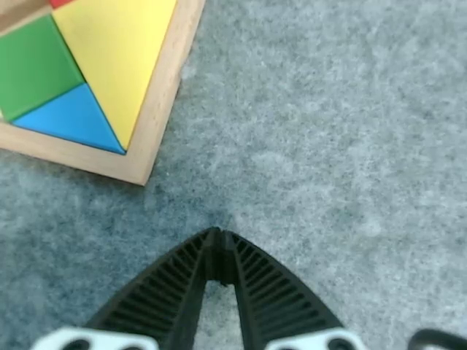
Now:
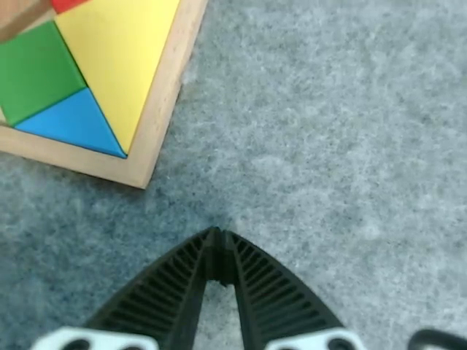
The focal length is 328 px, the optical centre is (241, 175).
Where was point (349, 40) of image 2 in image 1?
[350, 35]
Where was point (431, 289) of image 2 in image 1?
[432, 286]
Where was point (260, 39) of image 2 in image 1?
[261, 33]
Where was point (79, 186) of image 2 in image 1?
[77, 182]
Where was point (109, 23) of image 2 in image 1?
[107, 18]
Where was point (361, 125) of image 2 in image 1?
[362, 121]
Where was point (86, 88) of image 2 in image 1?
[84, 84]
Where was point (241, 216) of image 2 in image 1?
[241, 213]
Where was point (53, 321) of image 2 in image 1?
[53, 317]
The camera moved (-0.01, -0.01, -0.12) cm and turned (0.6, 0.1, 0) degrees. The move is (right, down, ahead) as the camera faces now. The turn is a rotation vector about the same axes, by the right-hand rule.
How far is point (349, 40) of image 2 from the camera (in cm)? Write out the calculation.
Same point in image 1: (350, 35)
Lens distortion: small
Corrected for the turn = (350, 35) rotated by (-0.6, -0.1, 0) degrees = (349, 39)
Shift in y = 39 − 40 = -1 px, too small to triangulate
Depth by eye ≈ 14.7 cm
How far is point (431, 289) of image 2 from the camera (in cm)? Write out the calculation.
Same point in image 1: (432, 286)
Lens distortion: small
Corrected for the turn = (432, 286) rotated by (-0.6, -0.1, 0) degrees = (432, 290)
Shift in x = 432 − 431 = 1 px, too small to triangulate
Depth by eye ≈ 12.9 cm
